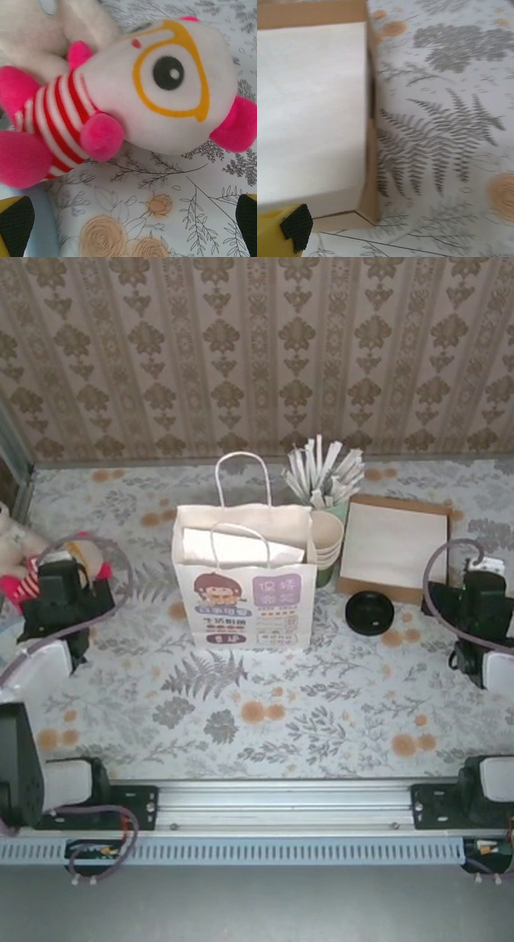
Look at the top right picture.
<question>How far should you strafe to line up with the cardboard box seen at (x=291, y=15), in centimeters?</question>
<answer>left by 12.6</answer>
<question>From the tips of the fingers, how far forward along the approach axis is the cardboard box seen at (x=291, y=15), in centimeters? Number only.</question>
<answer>18.0</answer>
